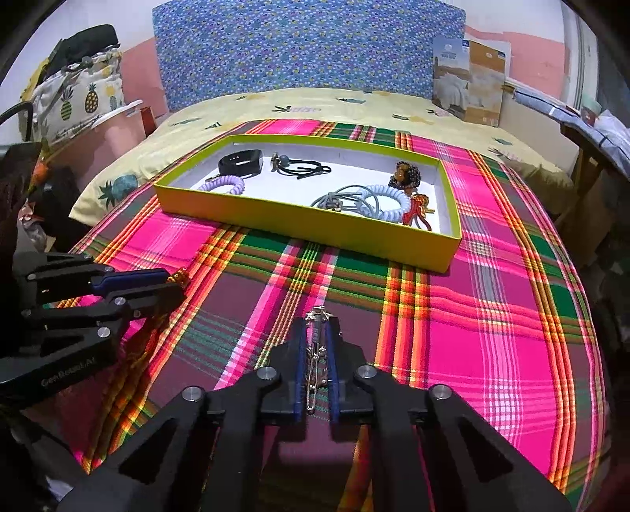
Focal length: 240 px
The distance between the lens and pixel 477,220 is 20.6 centimetres.
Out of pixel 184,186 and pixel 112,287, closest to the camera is pixel 112,287.
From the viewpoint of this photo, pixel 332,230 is 16.4 centimetres away.
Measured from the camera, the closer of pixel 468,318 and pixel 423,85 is pixel 468,318.
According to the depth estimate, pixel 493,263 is 16.6 centimetres from the camera.
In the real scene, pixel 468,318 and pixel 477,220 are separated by 12.8 centimetres, point to point.
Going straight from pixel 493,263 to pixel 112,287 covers 28.7 centimetres.
